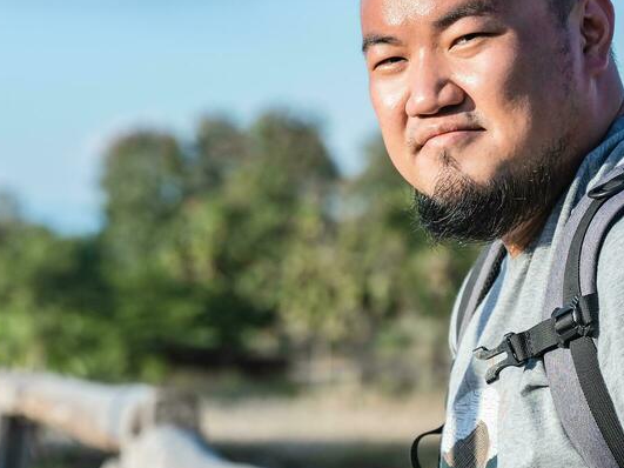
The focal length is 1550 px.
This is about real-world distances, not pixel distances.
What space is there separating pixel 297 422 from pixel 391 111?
1495cm

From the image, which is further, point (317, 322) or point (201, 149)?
point (201, 149)

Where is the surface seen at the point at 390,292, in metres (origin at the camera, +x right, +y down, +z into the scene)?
(0.91, 0.68, 18.31)

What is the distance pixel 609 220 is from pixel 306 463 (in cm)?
1338

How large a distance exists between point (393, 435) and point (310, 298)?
3738 millimetres

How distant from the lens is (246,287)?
19.8 metres

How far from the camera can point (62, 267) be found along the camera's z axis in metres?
19.1

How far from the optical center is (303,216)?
64.9 feet

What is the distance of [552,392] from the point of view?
126 cm

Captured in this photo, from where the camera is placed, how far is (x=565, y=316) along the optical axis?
1249mm

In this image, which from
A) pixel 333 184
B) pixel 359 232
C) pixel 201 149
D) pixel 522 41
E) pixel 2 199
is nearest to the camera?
pixel 522 41

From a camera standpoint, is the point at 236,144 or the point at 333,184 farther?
the point at 236,144

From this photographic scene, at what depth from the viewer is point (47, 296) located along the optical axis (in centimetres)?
1885

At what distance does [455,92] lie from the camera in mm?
1415

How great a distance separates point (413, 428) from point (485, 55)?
15114 mm

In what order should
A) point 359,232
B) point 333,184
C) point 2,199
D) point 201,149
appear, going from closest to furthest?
point 359,232
point 333,184
point 2,199
point 201,149

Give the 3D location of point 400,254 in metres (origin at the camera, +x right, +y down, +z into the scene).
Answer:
(1.01, 0.24, 18.23)

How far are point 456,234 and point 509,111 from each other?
129 mm

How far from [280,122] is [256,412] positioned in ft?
64.0

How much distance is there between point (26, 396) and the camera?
693 cm

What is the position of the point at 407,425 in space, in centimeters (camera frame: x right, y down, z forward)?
(99, 199, 1624)

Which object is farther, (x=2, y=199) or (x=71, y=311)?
(x=2, y=199)

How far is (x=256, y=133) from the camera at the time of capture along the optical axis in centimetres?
3596
